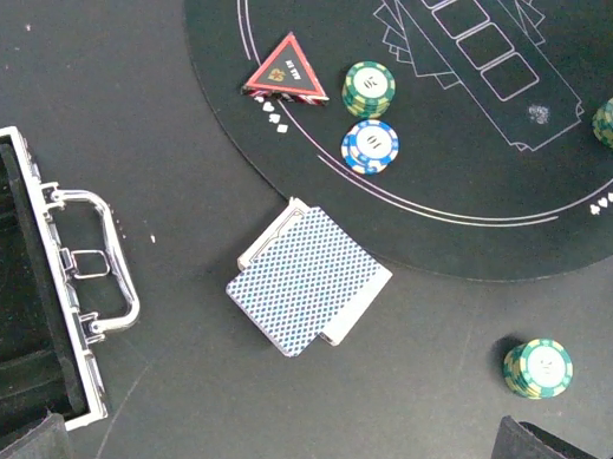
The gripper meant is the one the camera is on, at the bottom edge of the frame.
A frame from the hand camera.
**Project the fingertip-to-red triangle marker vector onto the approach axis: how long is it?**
Roughly 33.1 centimetres

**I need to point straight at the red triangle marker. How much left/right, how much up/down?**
Right by 0.1 centimetres and up by 6.4 centimetres

